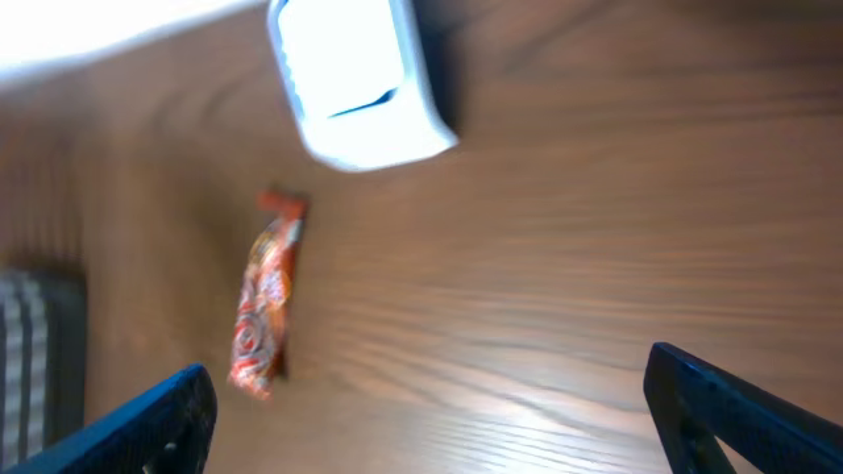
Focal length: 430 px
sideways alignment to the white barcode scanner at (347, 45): 4.4 centimetres left.
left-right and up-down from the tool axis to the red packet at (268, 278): 12.9 centimetres left, 11.3 centimetres down.
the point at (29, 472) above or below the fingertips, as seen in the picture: Below.
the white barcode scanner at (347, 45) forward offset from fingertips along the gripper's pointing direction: 20.9 centimetres.
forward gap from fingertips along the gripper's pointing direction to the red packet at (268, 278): 24.2 centimetres.
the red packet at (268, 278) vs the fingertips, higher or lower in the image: Higher.
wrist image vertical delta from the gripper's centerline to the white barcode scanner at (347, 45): 6.9 centimetres up.
